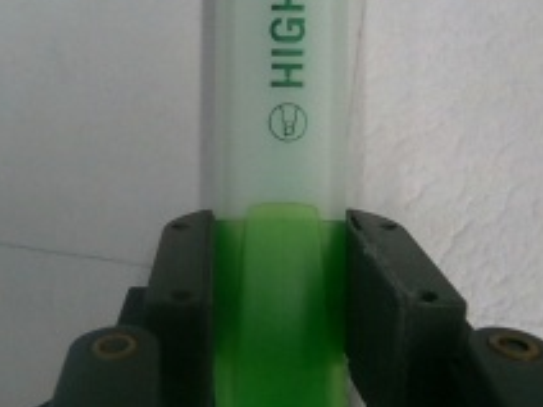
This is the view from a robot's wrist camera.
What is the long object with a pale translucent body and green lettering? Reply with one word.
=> Highlighter
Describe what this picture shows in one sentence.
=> A dark two-fingered gripper is closed around the bright green end of a highlighter with a pale translucent body, against a whitish background.
How far from the camera would you say the spot at pixel x=482, y=75 is? [mm]
=> 119
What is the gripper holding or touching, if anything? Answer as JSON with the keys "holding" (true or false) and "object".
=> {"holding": true, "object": "green highlighter"}
How much extra depth does the spot at pixel x=521, y=67 have over the spot at pixel x=347, y=369? [mm]
=> 31
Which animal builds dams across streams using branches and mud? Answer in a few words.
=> The beaver
